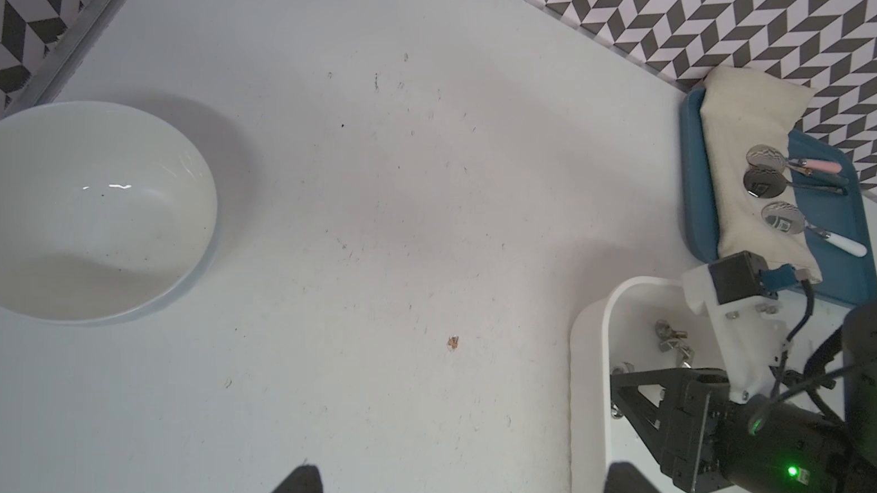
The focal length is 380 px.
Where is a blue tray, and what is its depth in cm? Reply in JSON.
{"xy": [848, 286], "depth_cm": 48.0}
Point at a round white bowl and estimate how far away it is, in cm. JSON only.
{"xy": [76, 204], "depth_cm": 26.0}
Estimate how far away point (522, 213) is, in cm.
37.6
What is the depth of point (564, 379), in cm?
34.0
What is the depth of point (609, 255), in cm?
39.4
